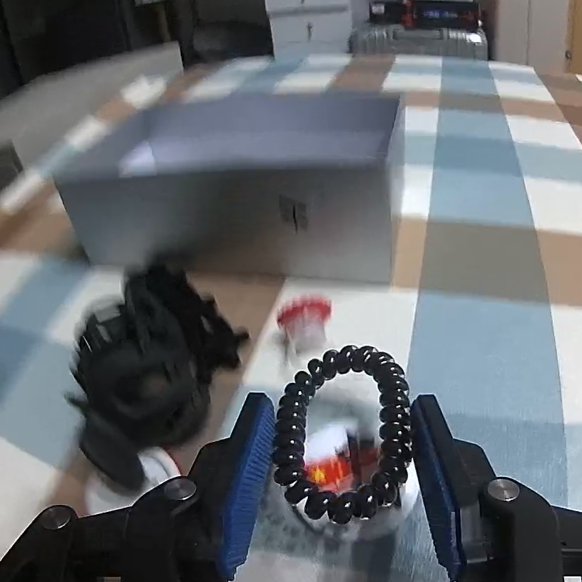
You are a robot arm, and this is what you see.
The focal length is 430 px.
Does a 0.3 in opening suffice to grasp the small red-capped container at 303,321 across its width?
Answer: nope
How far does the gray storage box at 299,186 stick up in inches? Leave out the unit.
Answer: 2.5
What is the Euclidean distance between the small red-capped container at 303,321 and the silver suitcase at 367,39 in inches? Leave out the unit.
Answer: 54.9
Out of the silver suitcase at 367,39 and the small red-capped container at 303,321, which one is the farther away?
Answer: silver suitcase
